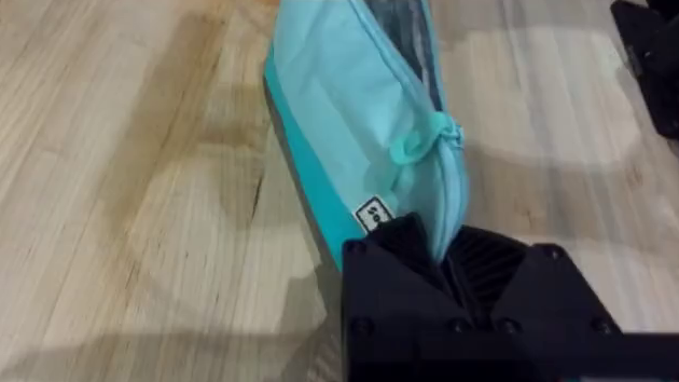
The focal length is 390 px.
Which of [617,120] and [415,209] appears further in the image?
[617,120]

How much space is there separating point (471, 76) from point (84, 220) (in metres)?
0.328

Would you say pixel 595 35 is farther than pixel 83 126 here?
Yes

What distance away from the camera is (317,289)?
0.800ft

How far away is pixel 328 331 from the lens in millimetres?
235

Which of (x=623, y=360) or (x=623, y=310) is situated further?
(x=623, y=310)

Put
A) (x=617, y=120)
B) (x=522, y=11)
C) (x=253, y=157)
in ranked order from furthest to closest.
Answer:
(x=522, y=11)
(x=617, y=120)
(x=253, y=157)

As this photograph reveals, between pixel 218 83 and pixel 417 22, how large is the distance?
156 millimetres

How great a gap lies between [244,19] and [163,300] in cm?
22.8

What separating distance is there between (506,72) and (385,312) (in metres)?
0.330

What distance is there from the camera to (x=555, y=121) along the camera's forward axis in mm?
369

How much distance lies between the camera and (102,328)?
0.206m

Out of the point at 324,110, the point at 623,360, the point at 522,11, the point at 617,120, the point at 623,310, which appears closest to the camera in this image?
the point at 623,360

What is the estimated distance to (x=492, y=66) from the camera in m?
0.379

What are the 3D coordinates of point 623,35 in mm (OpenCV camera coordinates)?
(330, -181, 460)

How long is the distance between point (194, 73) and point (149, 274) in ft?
0.489

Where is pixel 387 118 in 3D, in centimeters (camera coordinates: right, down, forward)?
(2.4, -3.7, 19.9)

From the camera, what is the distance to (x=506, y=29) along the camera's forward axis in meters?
0.411

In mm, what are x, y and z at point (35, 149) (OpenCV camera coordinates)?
(-185, -25, 237)

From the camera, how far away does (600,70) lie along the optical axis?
42.3cm

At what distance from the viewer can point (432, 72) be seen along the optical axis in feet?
0.650

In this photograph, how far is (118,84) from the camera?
10.62 inches

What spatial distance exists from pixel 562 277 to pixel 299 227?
0.158 meters
